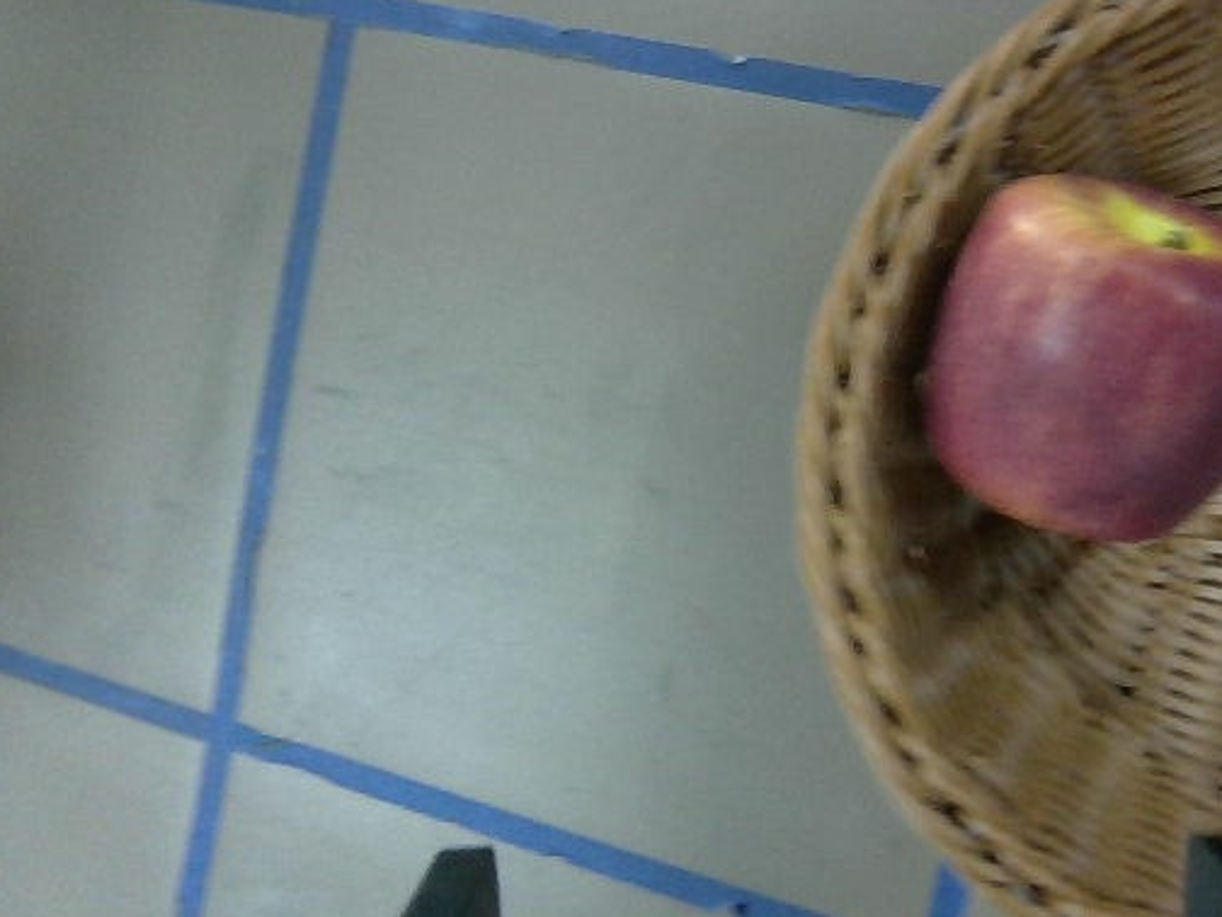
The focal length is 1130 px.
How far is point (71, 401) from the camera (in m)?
0.38
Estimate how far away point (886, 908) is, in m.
0.32
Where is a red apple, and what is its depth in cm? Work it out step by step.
Position in the image: (1121, 338)
Opposite edges: (1044, 527), (1171, 199)
Size in the image = sqrt((1171 - 1044)^2 + (527 - 199)^2) = 352 px
Physical size ≈ 7.3 cm
Depth = focal length * physical size / size in the image = 1130 * 7.3 / 352 = 23.4 cm
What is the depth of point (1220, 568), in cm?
28.8
